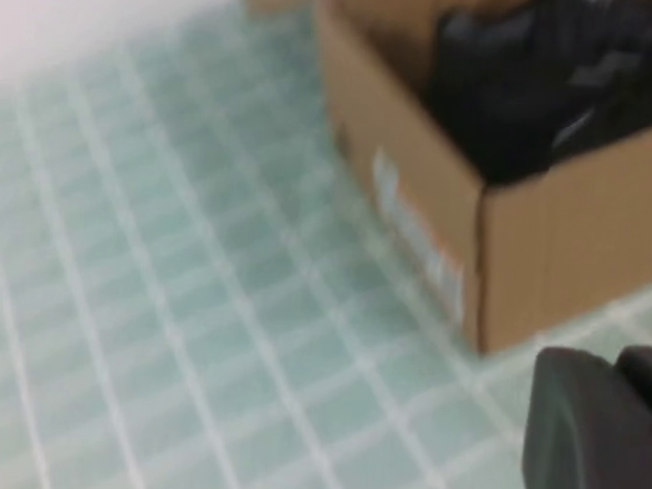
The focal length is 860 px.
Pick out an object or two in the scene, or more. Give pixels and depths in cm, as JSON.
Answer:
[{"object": "box", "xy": [588, 220], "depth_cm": 43.3}]

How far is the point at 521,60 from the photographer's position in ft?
1.808

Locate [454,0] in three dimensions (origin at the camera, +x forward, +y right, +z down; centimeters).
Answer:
(56.7, 8.3, -15.9)

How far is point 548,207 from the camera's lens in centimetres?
41.4

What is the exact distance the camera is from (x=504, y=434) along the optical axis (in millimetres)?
460

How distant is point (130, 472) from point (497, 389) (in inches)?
8.13

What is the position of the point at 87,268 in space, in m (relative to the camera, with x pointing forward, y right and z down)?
(0.587, -0.164, 0.017)

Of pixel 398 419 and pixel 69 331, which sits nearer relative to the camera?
pixel 398 419

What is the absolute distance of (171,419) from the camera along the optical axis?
495 mm

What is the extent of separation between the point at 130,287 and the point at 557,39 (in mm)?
314

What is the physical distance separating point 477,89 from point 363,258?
0.417ft

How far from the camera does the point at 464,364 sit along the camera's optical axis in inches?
19.34

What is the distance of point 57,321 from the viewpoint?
1.834 ft

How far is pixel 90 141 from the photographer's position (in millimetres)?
682

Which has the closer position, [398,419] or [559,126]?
[398,419]

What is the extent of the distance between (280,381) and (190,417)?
0.182ft

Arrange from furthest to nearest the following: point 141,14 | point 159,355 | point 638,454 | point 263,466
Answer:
point 141,14
point 159,355
point 263,466
point 638,454

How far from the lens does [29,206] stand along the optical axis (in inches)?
25.17
